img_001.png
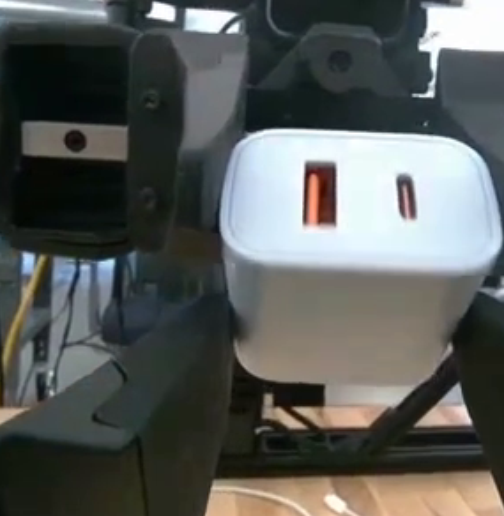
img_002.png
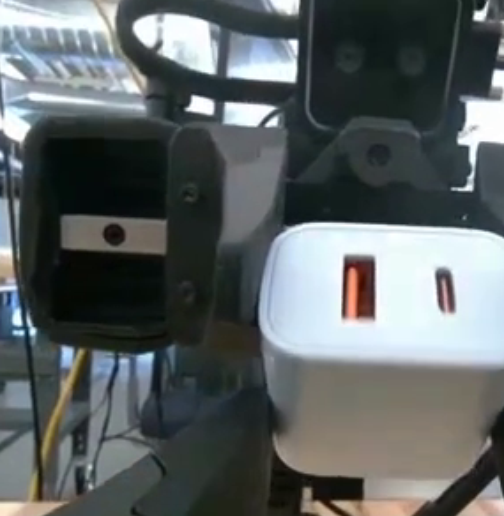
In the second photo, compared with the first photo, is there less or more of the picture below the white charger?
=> less
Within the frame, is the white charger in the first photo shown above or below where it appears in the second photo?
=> above
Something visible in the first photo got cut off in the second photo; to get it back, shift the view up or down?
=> down
